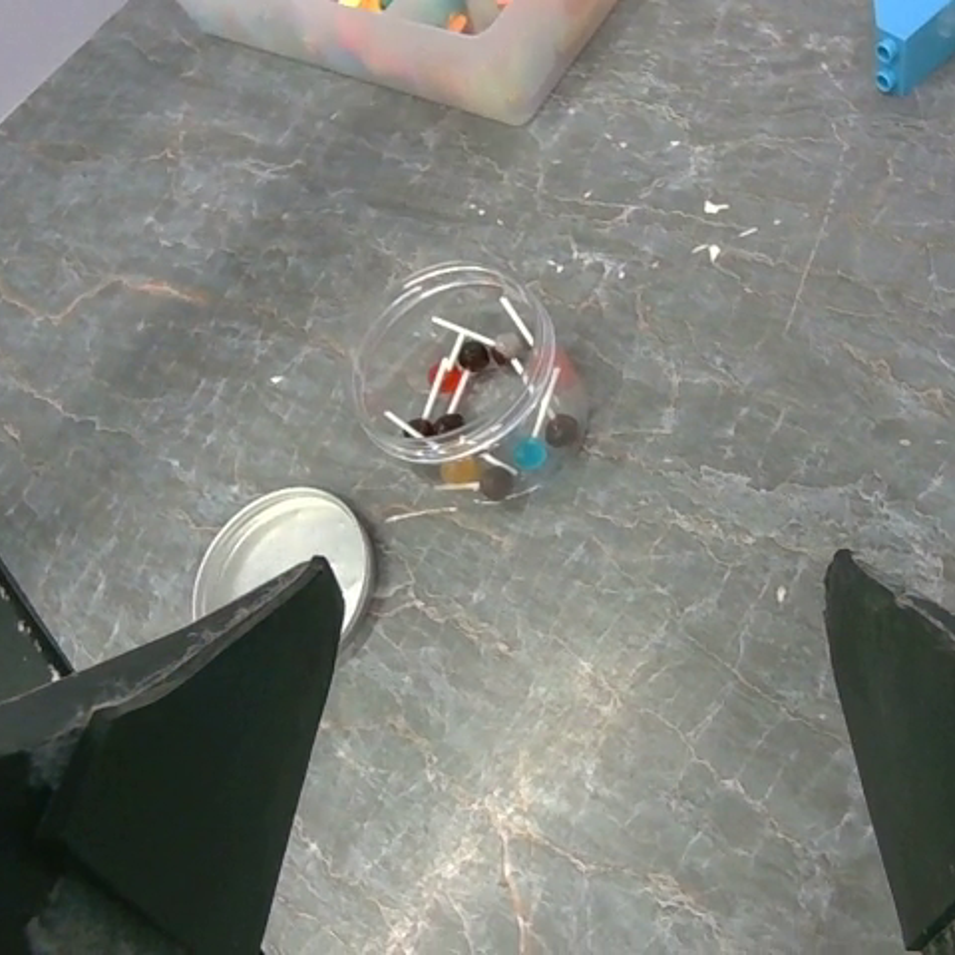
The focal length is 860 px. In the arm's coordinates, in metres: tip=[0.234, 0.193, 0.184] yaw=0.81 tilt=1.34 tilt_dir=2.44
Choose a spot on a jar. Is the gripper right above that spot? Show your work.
Jar: pixel (466, 382)
Going straight down, the gripper lands at: (721, 734)
Gap right in the picture ≈ -0.100 m
Gap up in the picture ≈ 0.155 m
Picture right, in the arm's axes = (cos(yaw), sin(yaw)) = (cos(0.81), sin(0.81)) = (0.689, 0.724)
Picture up, in the arm's axes = (-sin(yaw), cos(yaw)) = (-0.724, 0.689)
Move = gap right * picture right + gap up * picture up = -0.100 * (0.689, 0.724) + 0.155 * (-0.724, 0.689) = (-0.181, 0.034) m
Target = tip + move = (0.234, 0.193) + (-0.181, 0.034) = (0.053, 0.227) m
Distance to move = sqrt((-0.181)^2 + 0.034^2) = 0.184 m
Lined up (within 0.02 m)? 0.184 >= 0.02, so no
